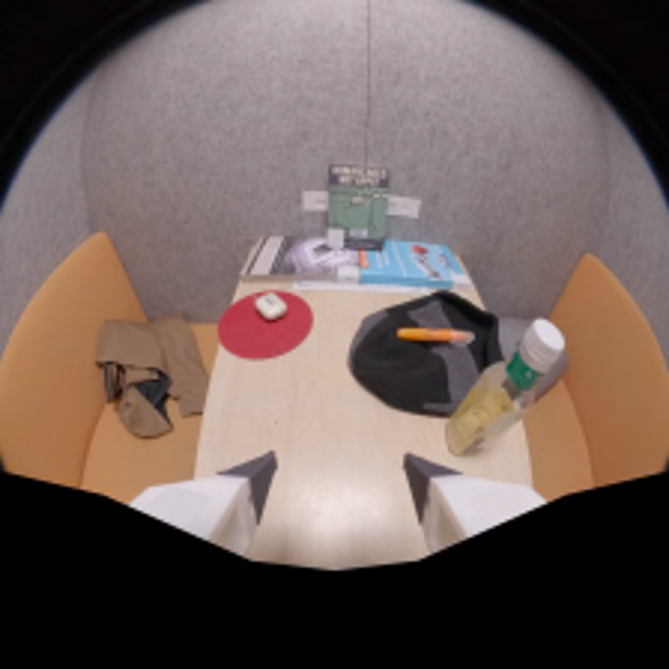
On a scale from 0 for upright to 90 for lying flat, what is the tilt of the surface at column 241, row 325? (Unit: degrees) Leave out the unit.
90

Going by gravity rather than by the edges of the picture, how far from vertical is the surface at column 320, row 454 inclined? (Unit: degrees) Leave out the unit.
90

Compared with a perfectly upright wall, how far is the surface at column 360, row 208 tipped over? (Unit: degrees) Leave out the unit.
15

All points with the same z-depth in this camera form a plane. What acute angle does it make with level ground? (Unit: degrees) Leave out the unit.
45

